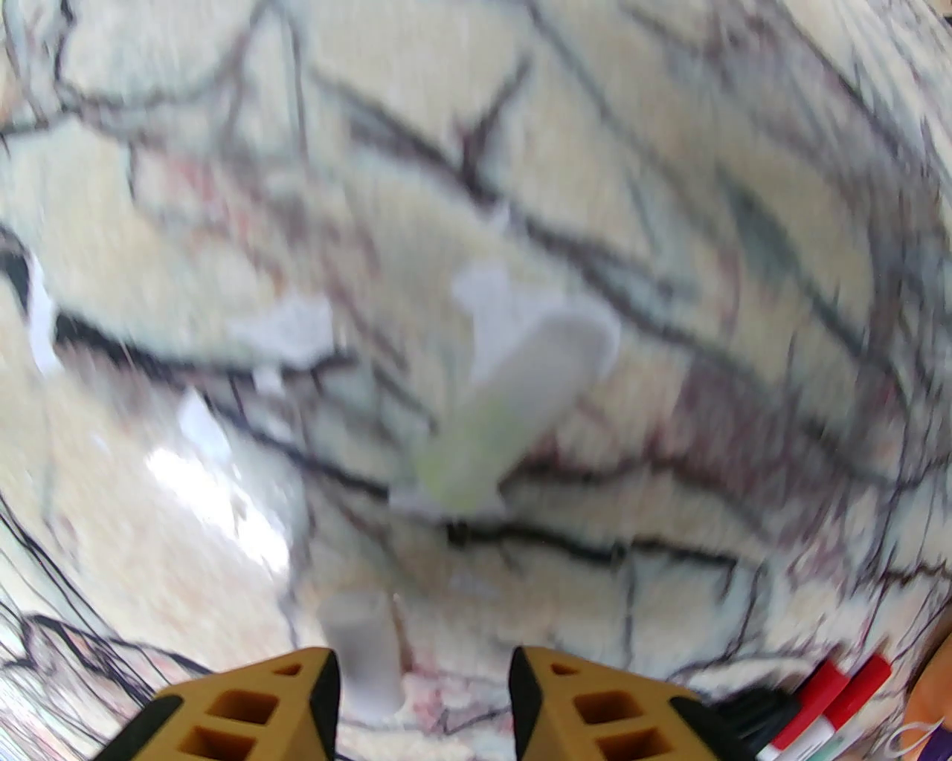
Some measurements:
Ignoring sideways offset, the stubby white cylinder at (358, 624) is ahead of the fingertips along the approach axis by 10mm.
To bring the tool in line with the stubby white cylinder at (358, 624), nudge it left.
